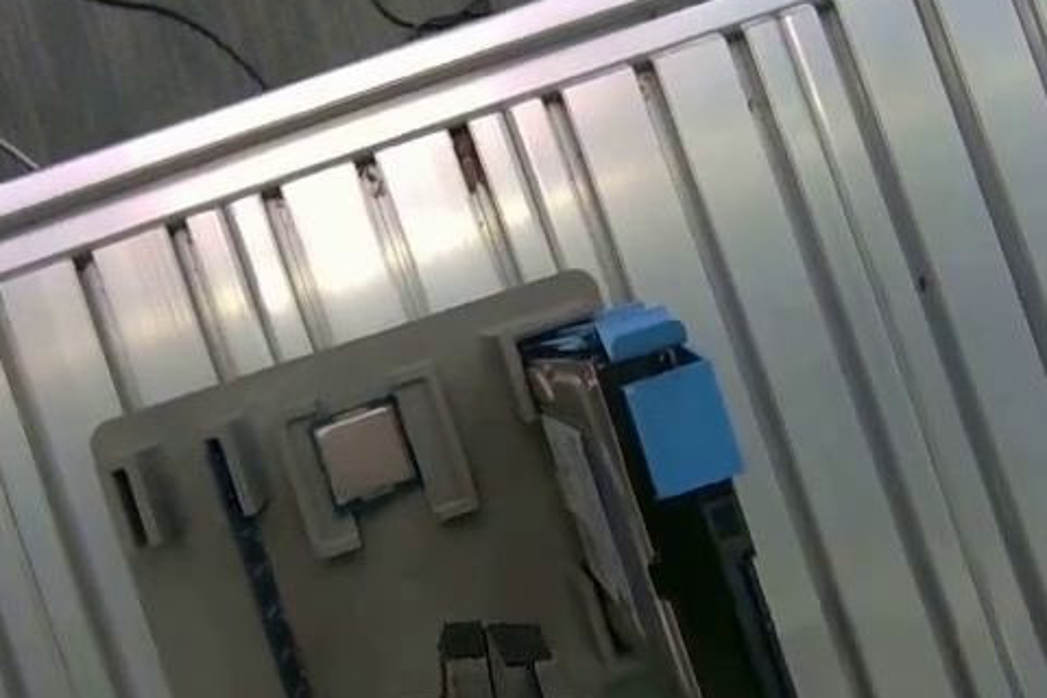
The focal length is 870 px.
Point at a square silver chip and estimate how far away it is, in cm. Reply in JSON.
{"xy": [365, 452], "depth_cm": 32.8}
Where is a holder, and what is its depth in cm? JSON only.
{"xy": [459, 363], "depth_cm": 33.7}
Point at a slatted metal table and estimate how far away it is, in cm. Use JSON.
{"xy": [873, 232], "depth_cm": 35.3}
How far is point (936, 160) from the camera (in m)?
0.354
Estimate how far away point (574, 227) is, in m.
0.350
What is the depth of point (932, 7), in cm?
35.7
